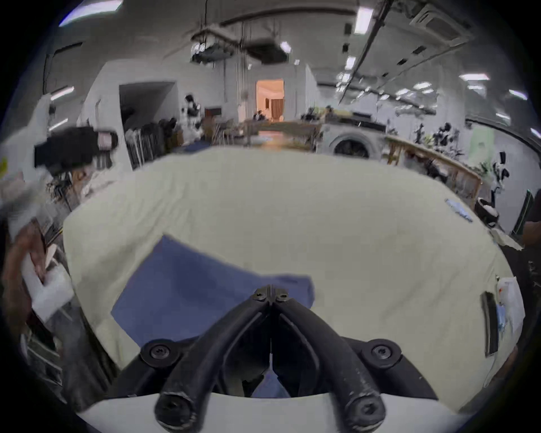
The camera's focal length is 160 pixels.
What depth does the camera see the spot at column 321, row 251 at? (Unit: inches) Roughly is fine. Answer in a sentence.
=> The depth is 10 inches.
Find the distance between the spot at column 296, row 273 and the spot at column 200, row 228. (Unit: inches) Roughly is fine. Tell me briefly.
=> Estimated: 8 inches.
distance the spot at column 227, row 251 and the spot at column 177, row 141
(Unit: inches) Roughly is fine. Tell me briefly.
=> Straight line: 201 inches.
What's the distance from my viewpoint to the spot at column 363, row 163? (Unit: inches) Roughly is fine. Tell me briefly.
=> Around 30 inches.
